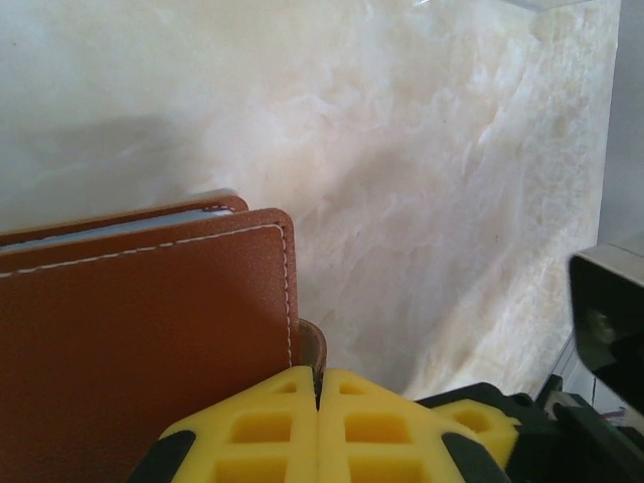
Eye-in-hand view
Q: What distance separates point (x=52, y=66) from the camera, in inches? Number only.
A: 3.1
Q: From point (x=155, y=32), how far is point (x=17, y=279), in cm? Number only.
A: 6.2
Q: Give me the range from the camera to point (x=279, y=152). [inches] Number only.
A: 4.7
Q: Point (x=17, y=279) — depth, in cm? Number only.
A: 6.4
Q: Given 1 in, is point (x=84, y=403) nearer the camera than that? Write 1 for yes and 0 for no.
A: 0
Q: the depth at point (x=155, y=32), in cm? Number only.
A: 9.0
